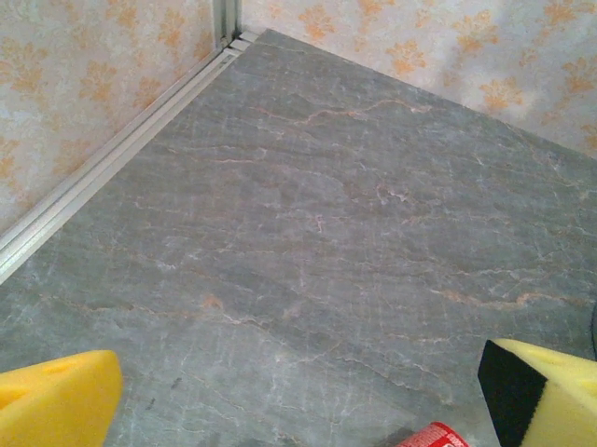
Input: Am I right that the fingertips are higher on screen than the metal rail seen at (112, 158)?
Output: no
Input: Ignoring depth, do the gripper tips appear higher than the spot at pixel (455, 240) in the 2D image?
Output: no
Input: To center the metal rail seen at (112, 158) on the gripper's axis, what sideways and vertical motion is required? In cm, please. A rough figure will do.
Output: 22 centimeters to the left and 4 centimeters down
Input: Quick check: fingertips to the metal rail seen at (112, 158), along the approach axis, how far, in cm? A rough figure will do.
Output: approx. 34 centimeters
